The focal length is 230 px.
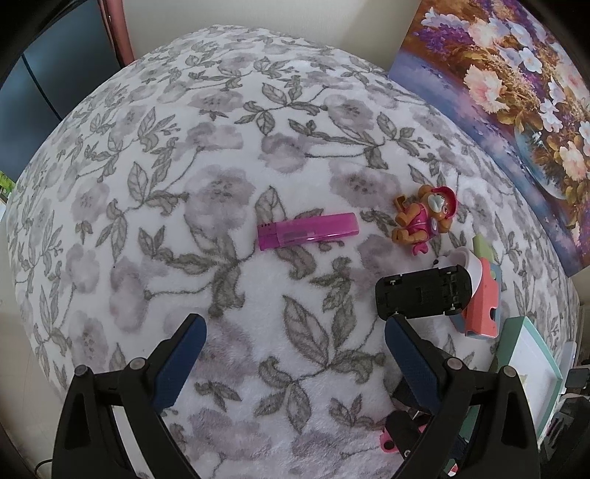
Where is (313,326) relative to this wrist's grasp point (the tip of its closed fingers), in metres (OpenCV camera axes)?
(0.015, 0.020, 0.031)

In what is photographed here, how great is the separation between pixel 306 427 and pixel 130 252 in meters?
0.21

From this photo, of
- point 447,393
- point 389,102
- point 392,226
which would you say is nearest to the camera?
point 447,393

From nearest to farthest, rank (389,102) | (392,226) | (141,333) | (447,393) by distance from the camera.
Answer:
(447,393)
(141,333)
(392,226)
(389,102)

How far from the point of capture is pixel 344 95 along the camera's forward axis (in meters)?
0.24

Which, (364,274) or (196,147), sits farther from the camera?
(196,147)

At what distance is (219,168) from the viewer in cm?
19.3

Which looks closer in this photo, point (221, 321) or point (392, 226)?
point (221, 321)

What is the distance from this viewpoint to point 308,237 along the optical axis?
17.3 cm

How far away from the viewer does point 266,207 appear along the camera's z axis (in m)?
0.18

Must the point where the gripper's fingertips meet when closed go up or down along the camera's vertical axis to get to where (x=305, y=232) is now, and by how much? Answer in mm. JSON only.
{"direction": "up", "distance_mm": 51}

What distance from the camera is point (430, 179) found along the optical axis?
0.700 ft

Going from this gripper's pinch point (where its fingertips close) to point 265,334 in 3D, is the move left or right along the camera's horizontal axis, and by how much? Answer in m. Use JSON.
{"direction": "left", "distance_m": 0.020}

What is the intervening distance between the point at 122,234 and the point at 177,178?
0.249 feet

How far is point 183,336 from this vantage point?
0.09 metres

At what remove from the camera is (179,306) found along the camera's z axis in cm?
15.6

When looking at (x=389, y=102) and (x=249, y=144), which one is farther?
(x=389, y=102)

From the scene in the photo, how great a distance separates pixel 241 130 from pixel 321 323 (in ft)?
0.66

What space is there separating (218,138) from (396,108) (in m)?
0.24

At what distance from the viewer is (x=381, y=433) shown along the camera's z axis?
5.40 inches

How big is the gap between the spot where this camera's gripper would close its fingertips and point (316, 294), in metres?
0.04

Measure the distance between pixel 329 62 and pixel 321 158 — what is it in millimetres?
243

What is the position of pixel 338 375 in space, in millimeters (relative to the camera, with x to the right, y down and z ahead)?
(34, 93, 152)

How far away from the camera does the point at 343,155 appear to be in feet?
0.69

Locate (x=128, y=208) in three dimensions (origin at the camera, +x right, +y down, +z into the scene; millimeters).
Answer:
(-161, -43, 175)

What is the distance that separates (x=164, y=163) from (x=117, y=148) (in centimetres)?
9.7

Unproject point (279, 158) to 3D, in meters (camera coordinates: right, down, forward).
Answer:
(-0.014, -0.089, 0.201)
